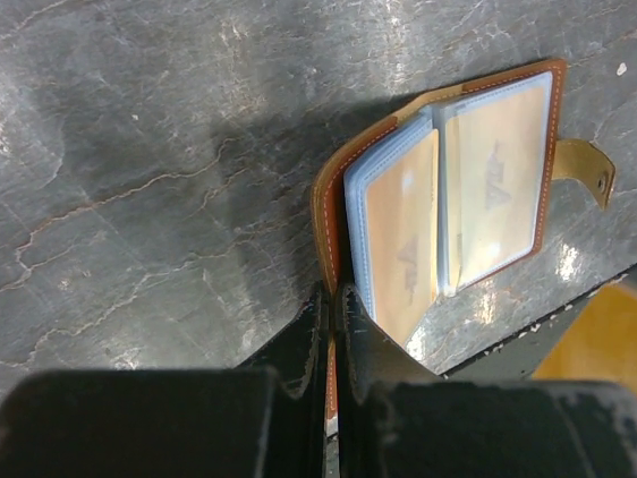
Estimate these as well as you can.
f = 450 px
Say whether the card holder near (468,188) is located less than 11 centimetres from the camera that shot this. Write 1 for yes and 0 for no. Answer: 0
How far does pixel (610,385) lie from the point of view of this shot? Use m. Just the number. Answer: 0.033
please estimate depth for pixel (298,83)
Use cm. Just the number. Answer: 14.7
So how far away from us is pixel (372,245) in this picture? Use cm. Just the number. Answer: 13.6
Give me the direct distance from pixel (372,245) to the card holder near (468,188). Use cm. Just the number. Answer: 7.5
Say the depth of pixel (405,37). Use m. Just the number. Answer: 0.156
